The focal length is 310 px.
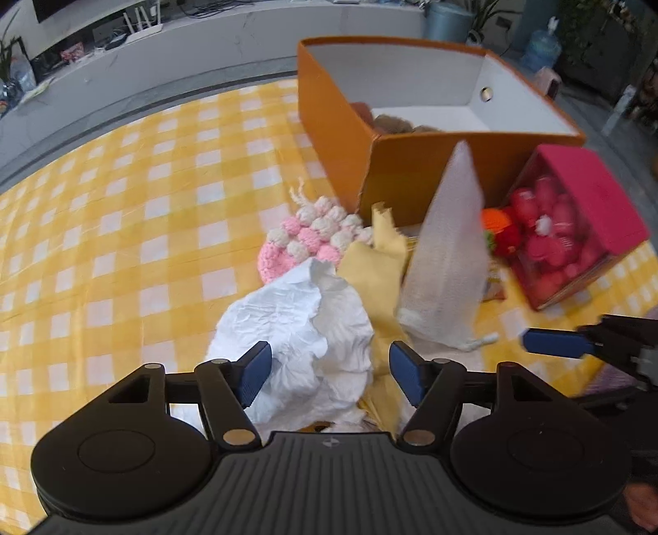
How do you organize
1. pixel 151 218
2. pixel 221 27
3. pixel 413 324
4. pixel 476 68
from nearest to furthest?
pixel 413 324 < pixel 151 218 < pixel 476 68 < pixel 221 27

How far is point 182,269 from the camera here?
0.253 meters

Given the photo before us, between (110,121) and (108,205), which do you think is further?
(110,121)

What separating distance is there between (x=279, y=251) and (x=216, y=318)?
74 millimetres

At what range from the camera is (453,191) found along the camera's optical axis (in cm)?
20.8

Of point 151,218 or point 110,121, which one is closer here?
point 151,218

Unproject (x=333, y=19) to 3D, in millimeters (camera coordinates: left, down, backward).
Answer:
(-14, -1288, -1147)

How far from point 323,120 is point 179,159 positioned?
0.183 metres

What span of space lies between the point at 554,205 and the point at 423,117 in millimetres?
239

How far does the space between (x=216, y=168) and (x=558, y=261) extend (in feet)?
1.177

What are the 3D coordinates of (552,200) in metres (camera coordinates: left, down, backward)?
(-0.203, -0.068, -0.221)

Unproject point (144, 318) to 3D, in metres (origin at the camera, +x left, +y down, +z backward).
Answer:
(0.160, 0.038, -0.228)

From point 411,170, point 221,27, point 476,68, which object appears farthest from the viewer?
point 221,27

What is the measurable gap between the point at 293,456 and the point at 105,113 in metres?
1.770

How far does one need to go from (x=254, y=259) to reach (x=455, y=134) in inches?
7.53

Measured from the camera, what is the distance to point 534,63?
1.556 metres

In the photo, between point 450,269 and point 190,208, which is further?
point 190,208

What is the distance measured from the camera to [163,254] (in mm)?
259

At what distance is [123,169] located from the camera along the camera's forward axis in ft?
1.031

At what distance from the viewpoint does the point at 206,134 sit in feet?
1.129

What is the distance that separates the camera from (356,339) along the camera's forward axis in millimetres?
133

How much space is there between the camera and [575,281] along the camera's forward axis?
0.665ft

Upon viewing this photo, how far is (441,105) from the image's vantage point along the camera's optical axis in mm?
402
